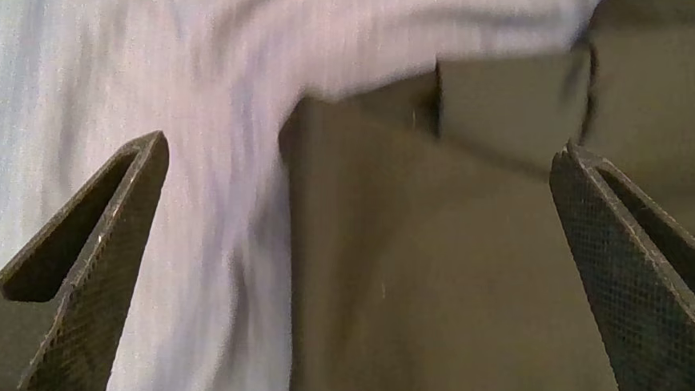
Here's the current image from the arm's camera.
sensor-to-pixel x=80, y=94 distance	191 millimeters
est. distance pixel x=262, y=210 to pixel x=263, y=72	59 millimeters
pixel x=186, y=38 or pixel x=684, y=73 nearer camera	pixel x=186, y=38
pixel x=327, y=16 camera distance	233 millimeters
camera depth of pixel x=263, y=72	218 millimeters
